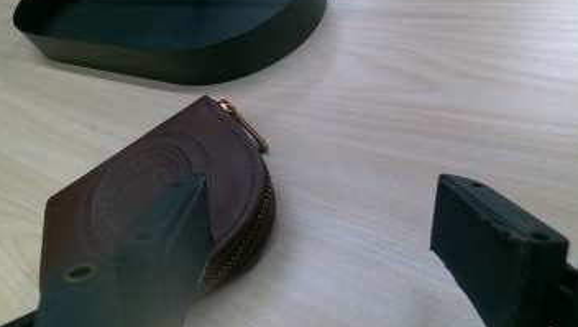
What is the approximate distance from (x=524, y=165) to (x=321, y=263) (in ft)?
0.326

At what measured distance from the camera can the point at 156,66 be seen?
241mm

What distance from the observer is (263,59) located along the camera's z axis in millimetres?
232

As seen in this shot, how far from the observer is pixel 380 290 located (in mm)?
140

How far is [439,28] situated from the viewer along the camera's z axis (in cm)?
21.9

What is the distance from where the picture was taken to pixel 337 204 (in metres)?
0.167

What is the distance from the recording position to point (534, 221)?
0.071 metres

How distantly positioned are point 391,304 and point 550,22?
183 mm

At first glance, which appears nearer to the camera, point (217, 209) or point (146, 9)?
point (217, 209)

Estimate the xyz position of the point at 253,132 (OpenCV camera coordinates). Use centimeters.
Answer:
(-2.0, -1.7, 20.3)

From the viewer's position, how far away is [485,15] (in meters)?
0.216

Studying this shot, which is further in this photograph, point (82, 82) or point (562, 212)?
point (82, 82)

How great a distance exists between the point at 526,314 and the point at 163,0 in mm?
351

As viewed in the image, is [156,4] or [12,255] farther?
[156,4]

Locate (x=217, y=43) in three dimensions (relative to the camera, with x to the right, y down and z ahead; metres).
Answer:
(-0.043, -0.071, 0.215)

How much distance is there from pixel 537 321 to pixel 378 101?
0.473 feet

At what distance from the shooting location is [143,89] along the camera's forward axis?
0.256 m
